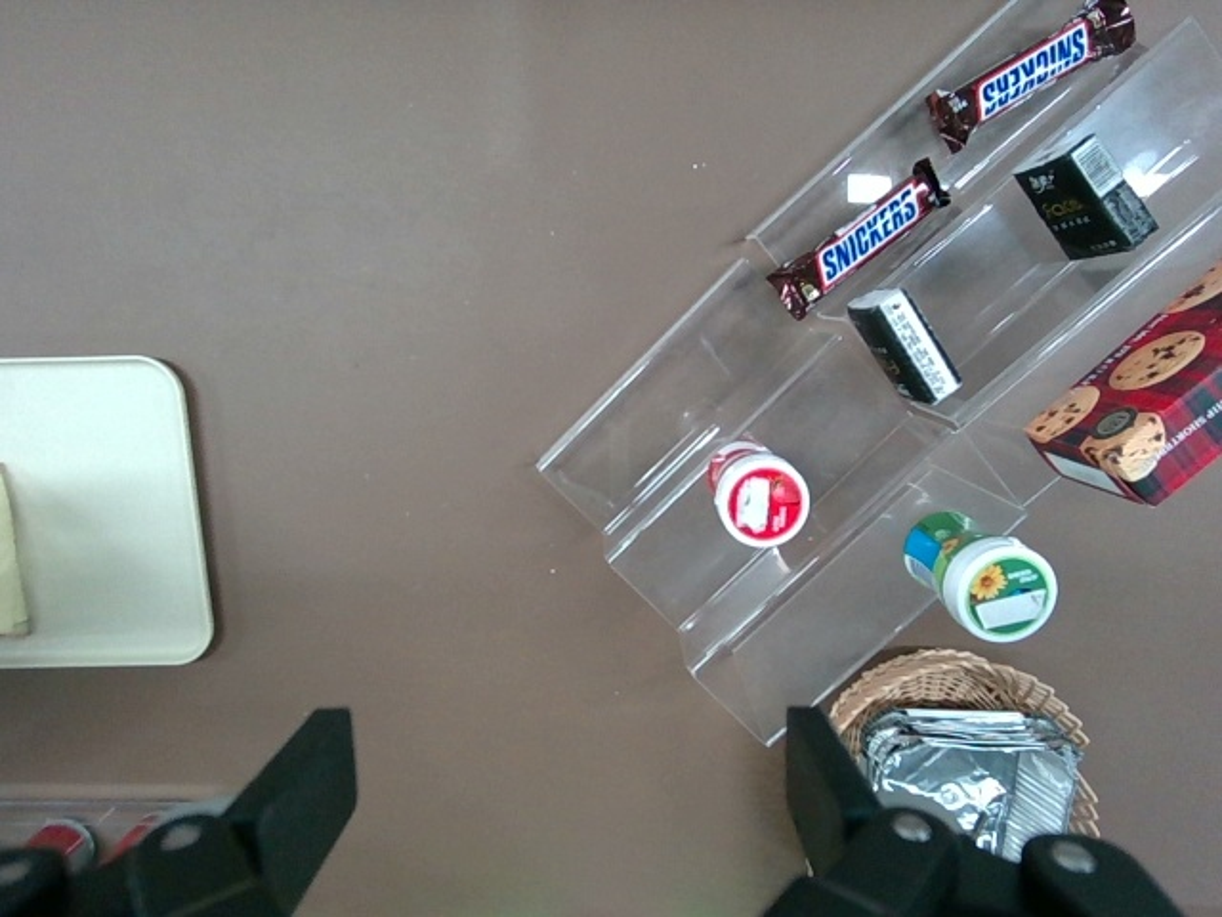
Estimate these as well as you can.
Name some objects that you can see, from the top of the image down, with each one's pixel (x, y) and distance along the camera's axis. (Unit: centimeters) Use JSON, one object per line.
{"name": "chocolate candy bar", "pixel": [804, 279], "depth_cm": 50.4}
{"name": "white red-lidded jar", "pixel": [760, 499], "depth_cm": 41.3}
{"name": "white green-lidded jar", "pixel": [999, 589], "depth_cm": 37.1}
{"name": "clear acrylic display rack", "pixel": [768, 633], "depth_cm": 54.0}
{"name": "wicker basket", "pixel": [951, 679], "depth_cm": 61.7}

